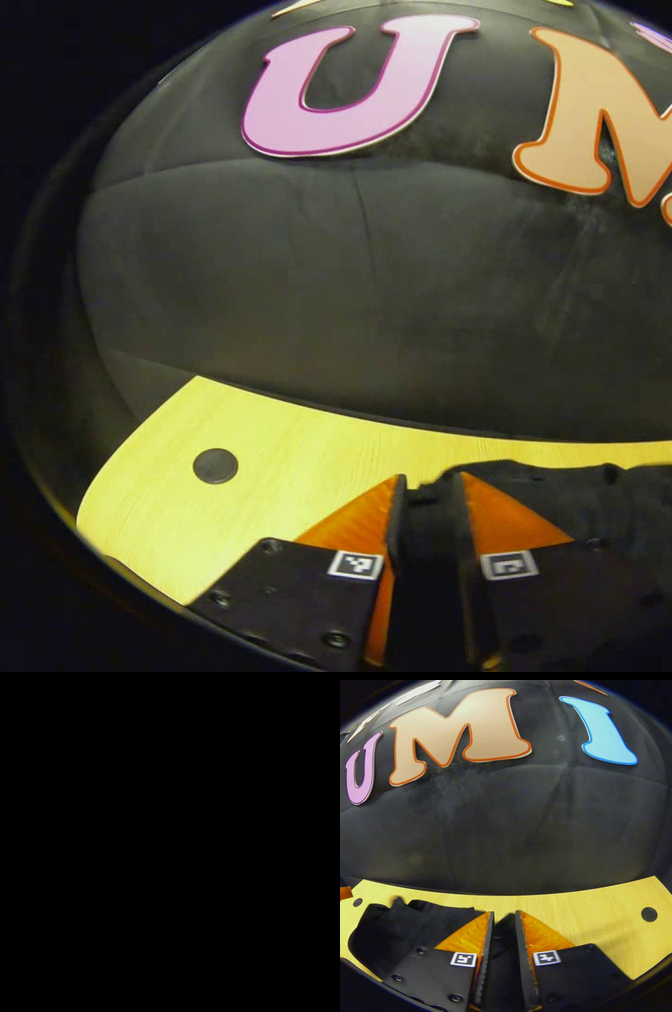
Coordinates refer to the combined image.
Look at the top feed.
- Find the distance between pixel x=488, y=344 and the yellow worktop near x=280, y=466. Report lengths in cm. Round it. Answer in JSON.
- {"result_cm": 27}
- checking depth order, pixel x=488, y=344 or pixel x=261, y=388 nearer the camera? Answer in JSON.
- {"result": "pixel x=488, y=344"}
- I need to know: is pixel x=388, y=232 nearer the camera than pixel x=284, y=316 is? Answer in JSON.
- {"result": true}
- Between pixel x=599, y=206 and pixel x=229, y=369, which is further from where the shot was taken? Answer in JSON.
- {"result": "pixel x=229, y=369"}
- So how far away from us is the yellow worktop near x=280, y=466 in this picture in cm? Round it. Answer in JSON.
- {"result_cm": 27}
